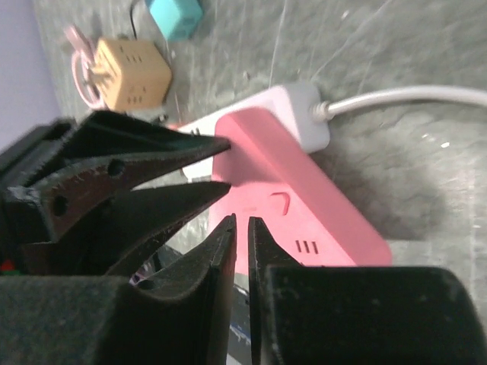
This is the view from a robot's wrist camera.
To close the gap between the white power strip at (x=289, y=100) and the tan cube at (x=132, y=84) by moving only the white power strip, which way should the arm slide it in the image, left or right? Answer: left
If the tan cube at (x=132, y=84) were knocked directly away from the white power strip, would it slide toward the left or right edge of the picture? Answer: left
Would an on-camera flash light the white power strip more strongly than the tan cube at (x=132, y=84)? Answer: yes
